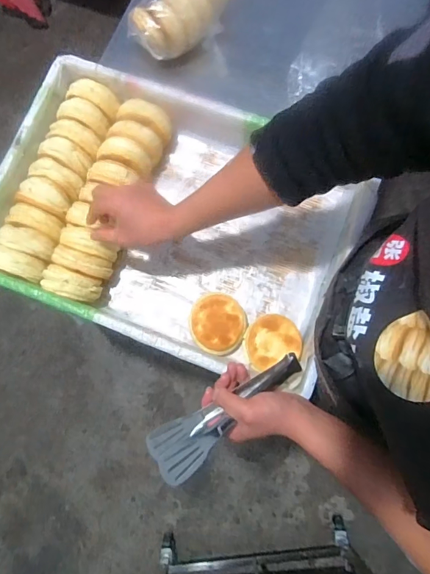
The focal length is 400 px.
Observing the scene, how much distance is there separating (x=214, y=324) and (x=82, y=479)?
1.083m

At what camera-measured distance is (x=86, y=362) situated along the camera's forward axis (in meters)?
1.553

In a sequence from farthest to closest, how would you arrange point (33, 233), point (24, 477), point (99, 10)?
point (99, 10) → point (24, 477) → point (33, 233)

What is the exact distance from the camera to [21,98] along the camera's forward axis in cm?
163.8

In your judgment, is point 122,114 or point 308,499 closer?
point 122,114

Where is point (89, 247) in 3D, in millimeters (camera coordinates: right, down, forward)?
(-209, -67, 664)

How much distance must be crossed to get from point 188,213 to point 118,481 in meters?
1.244

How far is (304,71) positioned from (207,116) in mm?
227

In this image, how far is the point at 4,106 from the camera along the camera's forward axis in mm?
1582

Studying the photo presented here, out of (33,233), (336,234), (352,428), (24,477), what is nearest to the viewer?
(352,428)

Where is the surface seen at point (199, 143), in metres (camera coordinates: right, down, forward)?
(-0.029, -0.277, 0.761)

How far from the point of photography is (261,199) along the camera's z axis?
0.499m

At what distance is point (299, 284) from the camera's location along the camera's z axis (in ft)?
2.387

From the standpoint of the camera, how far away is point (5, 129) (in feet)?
5.139

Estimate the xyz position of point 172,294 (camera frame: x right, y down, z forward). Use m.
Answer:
(-0.077, 0.013, 0.735)

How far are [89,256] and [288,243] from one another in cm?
35.4

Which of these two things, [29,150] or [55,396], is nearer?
[29,150]

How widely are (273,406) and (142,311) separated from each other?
0.308m

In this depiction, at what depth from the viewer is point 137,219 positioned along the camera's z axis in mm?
571

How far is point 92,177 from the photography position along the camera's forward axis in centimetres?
68.2

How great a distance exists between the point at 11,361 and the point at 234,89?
123.6 centimetres

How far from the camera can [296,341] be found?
676 mm

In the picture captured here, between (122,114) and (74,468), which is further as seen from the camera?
(74,468)
